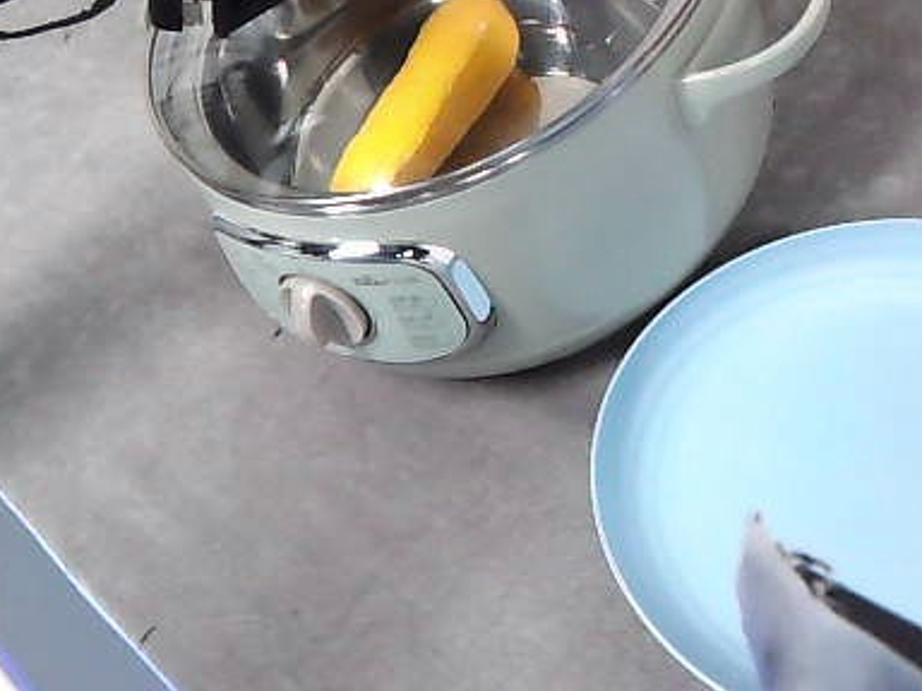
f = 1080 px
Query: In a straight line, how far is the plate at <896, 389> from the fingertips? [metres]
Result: 0.327 m
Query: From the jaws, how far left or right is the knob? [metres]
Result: left 0.020 m
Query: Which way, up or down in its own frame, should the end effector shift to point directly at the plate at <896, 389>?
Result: down
